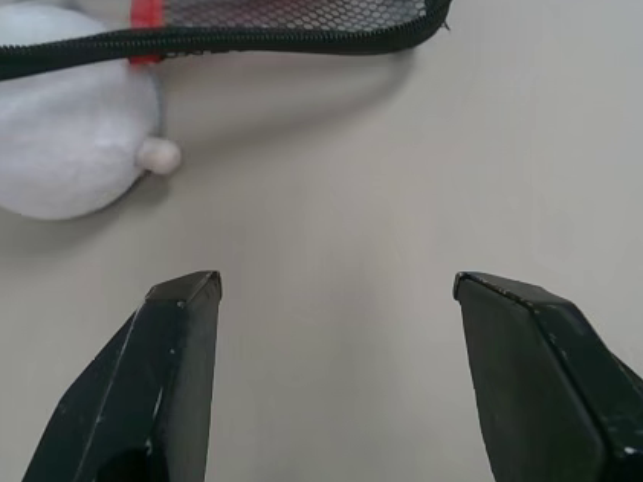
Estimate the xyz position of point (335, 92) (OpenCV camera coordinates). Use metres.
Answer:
(0.005, -0.055, 0.221)

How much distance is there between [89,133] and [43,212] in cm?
3.6

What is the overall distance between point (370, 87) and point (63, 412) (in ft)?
0.583

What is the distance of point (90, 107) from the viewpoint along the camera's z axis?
0.195m

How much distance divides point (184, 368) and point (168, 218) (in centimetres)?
15.3

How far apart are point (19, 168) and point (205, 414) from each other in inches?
5.76

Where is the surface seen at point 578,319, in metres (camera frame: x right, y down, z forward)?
(0.032, 0.010, 0.077)

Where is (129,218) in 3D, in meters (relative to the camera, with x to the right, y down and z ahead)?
(-0.071, -0.008, 0.219)

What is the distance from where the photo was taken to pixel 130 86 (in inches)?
7.99

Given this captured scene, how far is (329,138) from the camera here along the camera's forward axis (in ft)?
0.701

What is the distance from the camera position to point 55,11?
0.200 meters

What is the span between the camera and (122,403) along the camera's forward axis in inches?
2.49

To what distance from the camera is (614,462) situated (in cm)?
6.2

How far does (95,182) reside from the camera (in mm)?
203

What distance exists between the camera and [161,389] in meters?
0.064

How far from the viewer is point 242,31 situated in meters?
0.197
